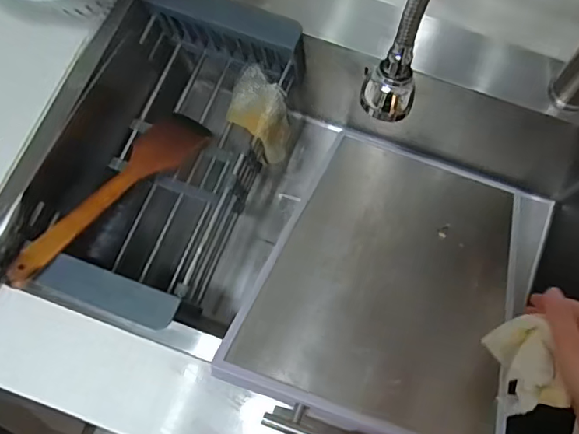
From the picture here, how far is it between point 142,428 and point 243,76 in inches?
17.07

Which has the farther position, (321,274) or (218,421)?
(321,274)

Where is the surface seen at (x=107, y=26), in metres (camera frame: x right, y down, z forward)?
(-0.206, -0.218, 0.618)

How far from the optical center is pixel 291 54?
0.623 m

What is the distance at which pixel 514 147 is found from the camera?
69.3 cm

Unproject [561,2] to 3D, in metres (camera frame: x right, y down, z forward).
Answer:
(0.306, -0.242, 0.547)

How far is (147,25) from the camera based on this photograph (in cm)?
64.7

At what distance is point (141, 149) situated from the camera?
0.617 meters

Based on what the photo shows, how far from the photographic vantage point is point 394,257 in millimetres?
582

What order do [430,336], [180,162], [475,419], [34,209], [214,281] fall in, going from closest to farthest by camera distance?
[475,419] → [430,336] → [34,209] → [180,162] → [214,281]

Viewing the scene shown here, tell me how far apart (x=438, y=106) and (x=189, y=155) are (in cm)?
34.5

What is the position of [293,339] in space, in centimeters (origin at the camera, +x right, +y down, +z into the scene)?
(0.5, 12.1, 50.1)

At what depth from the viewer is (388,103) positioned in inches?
15.28

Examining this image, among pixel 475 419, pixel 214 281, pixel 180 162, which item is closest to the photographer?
pixel 475 419

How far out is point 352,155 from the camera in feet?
2.300

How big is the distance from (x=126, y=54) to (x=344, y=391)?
0.463 m

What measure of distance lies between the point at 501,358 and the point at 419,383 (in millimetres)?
86

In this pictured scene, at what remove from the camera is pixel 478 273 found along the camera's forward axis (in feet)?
1.897

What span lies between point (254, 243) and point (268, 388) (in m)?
0.278

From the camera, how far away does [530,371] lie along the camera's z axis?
16.38 inches

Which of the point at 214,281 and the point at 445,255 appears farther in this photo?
the point at 214,281

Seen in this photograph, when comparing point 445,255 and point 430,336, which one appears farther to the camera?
point 445,255

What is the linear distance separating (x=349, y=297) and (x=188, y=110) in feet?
1.044
